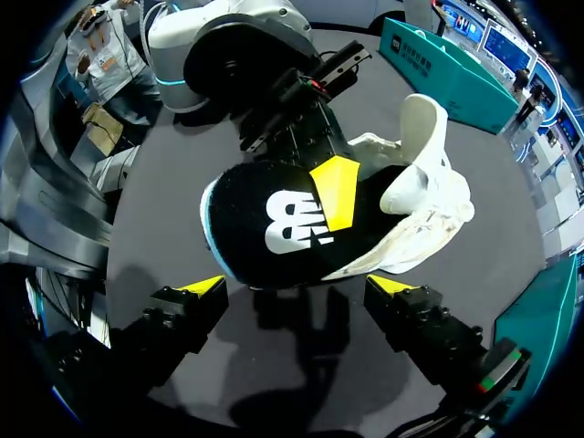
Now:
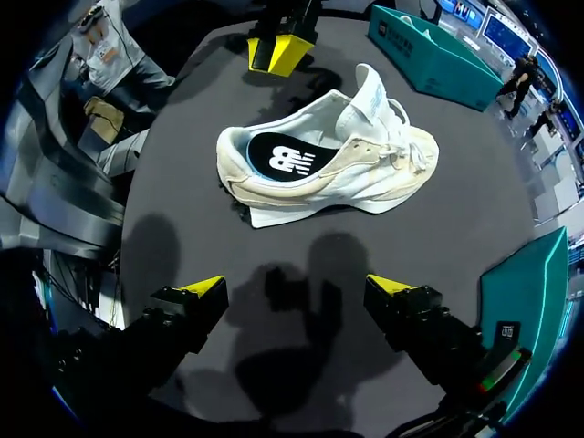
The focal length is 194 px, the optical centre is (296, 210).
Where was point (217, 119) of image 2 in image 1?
[210, 145]
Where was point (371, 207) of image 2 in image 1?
[396, 269]
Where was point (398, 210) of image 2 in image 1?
[422, 265]
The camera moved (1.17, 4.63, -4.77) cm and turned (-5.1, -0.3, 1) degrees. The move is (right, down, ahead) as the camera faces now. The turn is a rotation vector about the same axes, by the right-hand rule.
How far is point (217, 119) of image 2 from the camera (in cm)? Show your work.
Match in image 1: (210, 145)
Lens distortion: too large to triangulate
Depth ≈ 30.3 cm
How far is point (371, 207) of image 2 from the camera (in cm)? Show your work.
Match in image 1: (396, 269)
Lens distortion: too large to triangulate
Depth ≈ 22.3 cm
